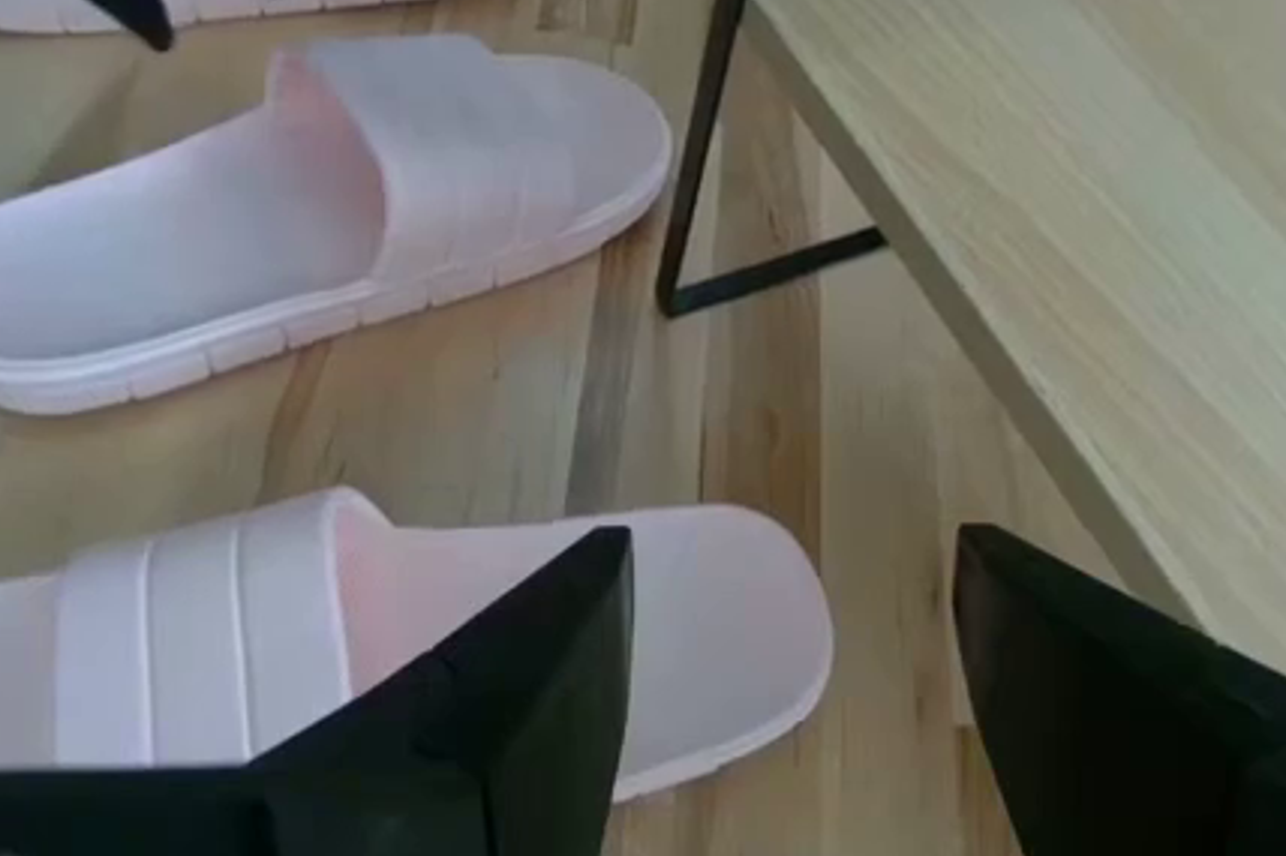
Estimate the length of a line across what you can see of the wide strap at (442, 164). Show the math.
Physical size ≈ 8.4 cm
Opposite edges: (370, 40), (496, 255)
Size in the image = sqrt((496 - 370)^2 + (255 - 40)^2) = 249 px
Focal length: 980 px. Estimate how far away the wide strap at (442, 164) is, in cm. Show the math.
Distance from the camera = focal length * physical size / size in the image = 980 * 8.4 / 249 = 33.1 cm
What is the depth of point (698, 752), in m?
0.270
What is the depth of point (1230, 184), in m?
0.243
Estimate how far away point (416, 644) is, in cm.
27.0
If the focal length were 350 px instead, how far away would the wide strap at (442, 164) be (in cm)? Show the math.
Distance from the camera = focal length * physical size / size in the image = 350 * 8.4 / 249 = 11.8 cm
